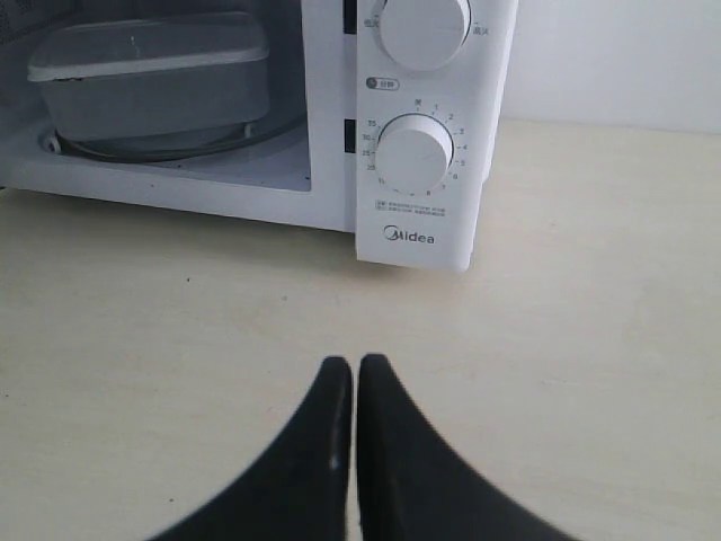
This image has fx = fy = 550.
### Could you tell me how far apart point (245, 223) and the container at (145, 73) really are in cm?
14 cm

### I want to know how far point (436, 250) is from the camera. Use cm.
38 cm

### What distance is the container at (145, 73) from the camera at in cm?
44 cm

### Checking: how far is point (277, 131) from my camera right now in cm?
49 cm

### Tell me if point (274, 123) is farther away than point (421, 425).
yes

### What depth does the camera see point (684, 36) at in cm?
57 cm

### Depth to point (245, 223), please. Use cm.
48 cm

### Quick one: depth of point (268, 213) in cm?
44 cm

